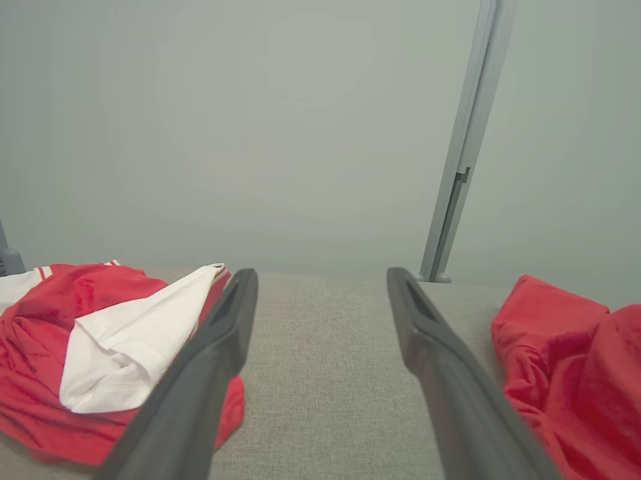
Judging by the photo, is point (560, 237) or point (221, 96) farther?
point (560, 237)

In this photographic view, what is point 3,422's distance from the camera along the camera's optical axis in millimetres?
202

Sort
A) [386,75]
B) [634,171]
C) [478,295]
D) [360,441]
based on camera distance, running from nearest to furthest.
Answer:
[360,441]
[478,295]
[386,75]
[634,171]

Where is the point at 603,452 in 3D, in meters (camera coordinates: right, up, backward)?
(0.180, -0.135, -0.187)

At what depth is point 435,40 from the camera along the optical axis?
1.981 ft

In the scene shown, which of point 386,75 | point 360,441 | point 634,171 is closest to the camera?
point 360,441

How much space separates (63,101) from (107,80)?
0.096 metres

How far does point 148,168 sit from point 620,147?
991 millimetres

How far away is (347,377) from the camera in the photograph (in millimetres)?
270

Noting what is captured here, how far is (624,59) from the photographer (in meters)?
0.615

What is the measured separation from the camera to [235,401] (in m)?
0.223

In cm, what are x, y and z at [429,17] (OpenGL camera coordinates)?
(19.5, 40.1, -59.0)

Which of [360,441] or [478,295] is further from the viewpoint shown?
[478,295]

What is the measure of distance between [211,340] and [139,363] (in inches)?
7.31

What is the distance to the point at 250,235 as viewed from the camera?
0.721 metres

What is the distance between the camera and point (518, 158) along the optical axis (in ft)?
2.248

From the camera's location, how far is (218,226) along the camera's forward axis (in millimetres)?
711

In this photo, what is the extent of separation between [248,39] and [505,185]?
23.32 inches

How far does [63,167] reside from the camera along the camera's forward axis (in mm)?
658

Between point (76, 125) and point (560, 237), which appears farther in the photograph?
point (560, 237)

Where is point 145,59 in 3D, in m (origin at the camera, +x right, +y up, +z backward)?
(-0.314, 0.325, -0.598)

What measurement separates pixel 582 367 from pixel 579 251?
67.7cm

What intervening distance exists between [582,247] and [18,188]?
125.8cm
